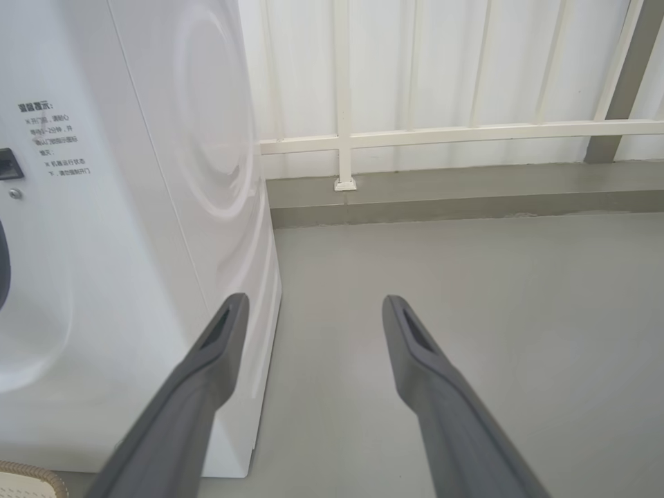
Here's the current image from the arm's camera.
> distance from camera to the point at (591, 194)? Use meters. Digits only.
0.98
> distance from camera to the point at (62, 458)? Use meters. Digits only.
0.40
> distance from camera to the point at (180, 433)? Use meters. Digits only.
0.06
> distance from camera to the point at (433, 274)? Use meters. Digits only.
0.83
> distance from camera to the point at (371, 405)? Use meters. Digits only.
0.54
